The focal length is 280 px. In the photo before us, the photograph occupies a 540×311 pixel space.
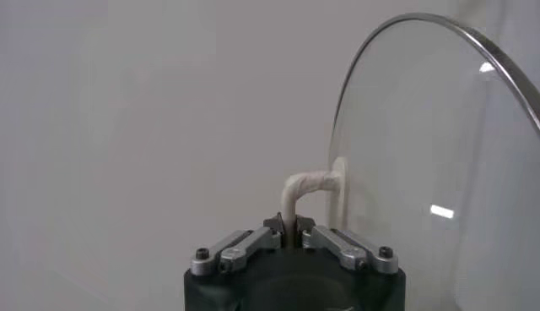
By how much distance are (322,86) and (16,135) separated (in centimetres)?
65.6

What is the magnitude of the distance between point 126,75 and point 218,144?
23.6 cm

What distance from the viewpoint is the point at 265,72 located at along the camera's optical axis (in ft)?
1.71

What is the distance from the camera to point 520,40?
1.390 feet

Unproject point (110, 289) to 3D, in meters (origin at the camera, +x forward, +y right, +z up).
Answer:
(0.597, -0.349, -0.288)

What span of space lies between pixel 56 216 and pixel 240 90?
19.17 inches

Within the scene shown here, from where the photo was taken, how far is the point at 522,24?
0.42m

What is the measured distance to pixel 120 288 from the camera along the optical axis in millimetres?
596

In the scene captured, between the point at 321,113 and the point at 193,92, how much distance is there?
0.25 metres

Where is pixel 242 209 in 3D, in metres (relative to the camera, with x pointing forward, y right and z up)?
(0.551, -0.057, -0.104)

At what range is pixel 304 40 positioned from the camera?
1.657 ft

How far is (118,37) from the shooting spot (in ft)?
1.83

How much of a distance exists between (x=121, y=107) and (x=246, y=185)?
1.000 feet

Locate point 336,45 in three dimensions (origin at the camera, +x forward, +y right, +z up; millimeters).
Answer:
(498, 117, 200)

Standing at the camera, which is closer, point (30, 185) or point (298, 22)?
point (298, 22)

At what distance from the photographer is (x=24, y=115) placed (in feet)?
1.94

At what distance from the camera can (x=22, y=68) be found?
58.5 cm

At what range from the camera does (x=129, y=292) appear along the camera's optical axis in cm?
59.4

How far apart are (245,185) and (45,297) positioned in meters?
0.52
